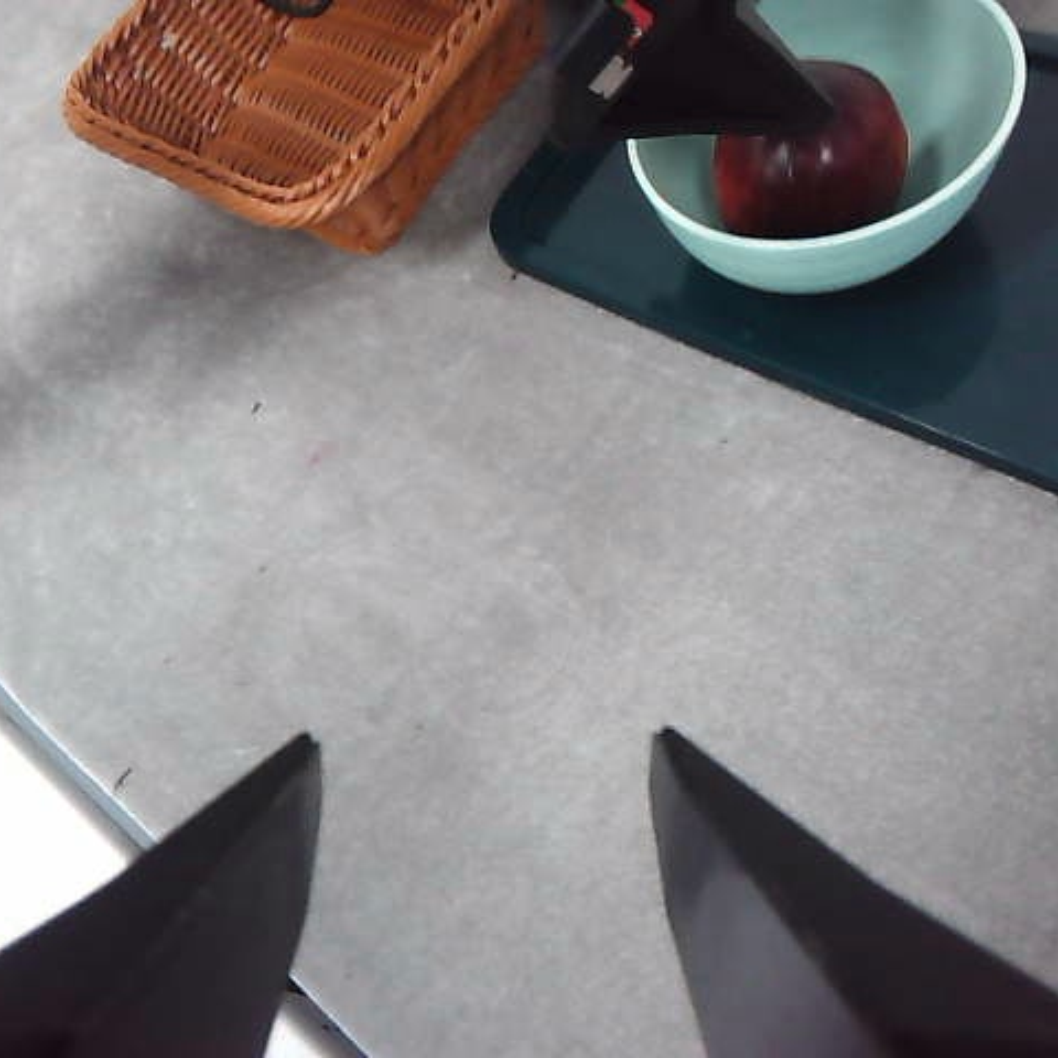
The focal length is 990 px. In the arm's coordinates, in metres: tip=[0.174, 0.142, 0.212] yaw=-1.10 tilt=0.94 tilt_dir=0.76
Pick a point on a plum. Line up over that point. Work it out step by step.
Plum: at (816, 162)
Where the gripper would land: (729, 950)
Gap right in the picture ≈ 0.062 m
Gap up in the picture ≈ 0.217 m
Picture right, in the arm's axes = (cos(yaw), sin(yaw)) = (cos(-1.10), sin(-1.10)) = (0.454, -0.891)
Picture up, in the arm's axes = (-sin(yaw), cos(yaw)) = (0.891, 0.454)
Move = gap right × picture right + gap up × picture up = 0.062 × (0.454, -0.891) + 0.217 × (0.891, 0.454) = (0.221, 0.043) m
Target = tip + move = (0.174, 0.142) + (0.221, 0.043) = (0.395, 0.185) m
Distance to move = √(0.221² + 0.043²) = 0.225 m
Lined up before moving (within 0.02 m)? 0.225 ≥ 0.02, so no
